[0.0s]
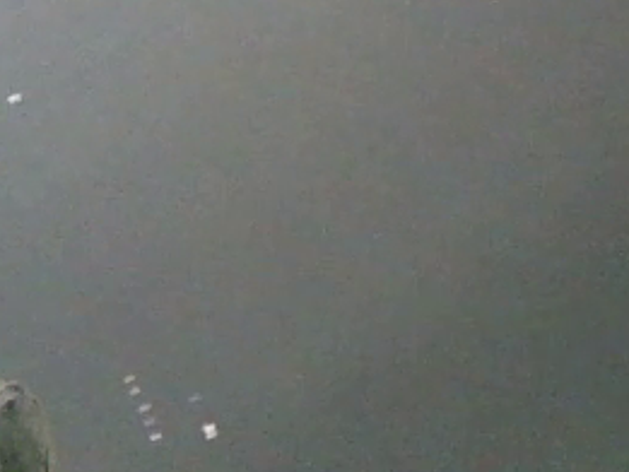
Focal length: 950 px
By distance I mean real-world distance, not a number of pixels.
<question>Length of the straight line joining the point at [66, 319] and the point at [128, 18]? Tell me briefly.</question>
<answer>Around 15.7 centimeters.</answer>
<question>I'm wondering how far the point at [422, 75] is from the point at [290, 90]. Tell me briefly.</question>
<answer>6.0 centimeters</answer>
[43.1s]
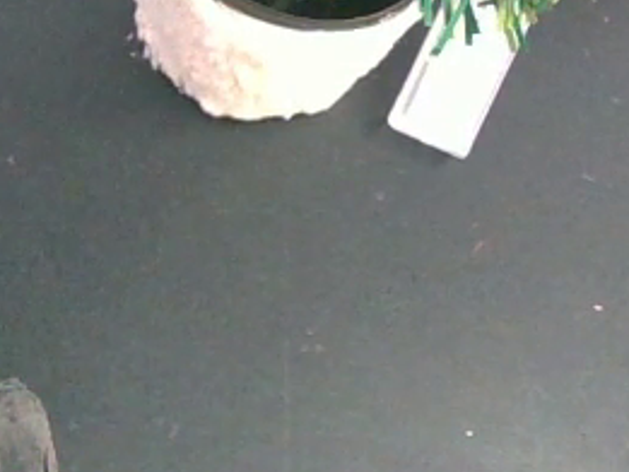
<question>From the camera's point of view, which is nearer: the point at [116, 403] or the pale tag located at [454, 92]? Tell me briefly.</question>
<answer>Looks like the point at [116, 403].</answer>
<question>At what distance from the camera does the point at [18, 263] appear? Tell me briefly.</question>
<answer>It's roughly 31.1 centimeters from the lens.</answer>
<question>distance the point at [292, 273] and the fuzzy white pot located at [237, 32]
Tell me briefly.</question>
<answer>It comes to 8.8 centimeters.</answer>
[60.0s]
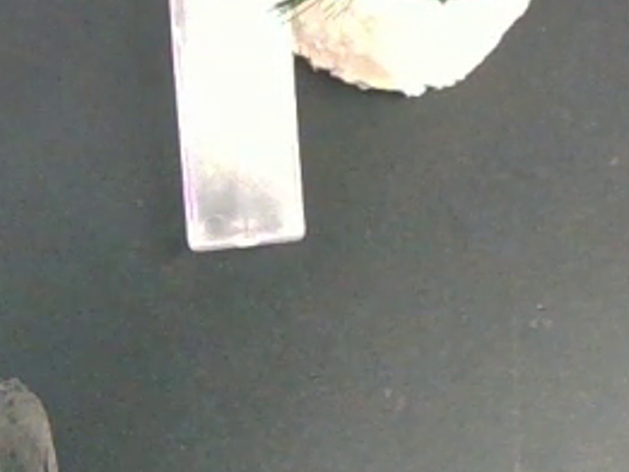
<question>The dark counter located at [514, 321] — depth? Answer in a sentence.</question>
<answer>The camera is 29.4 centimeters from the dark counter located at [514, 321].</answer>
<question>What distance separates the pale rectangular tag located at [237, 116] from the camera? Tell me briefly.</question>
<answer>Looks like 28.4 centimeters.</answer>
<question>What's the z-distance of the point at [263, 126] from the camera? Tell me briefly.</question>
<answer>That's 28.6 centimeters.</answer>
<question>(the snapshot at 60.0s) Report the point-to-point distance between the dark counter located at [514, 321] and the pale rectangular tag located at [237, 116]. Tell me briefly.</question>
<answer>10.4 centimeters or so.</answer>
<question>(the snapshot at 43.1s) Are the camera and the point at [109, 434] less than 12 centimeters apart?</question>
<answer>no</answer>
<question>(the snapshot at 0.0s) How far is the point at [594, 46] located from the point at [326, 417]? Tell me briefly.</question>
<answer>Looks like 18.3 centimeters.</answer>
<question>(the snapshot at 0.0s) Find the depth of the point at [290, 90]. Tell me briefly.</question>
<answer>Roughly 42.5 centimeters.</answer>
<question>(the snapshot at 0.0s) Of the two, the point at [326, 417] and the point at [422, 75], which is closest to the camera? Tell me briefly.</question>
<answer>The point at [326, 417], it seems.</answer>
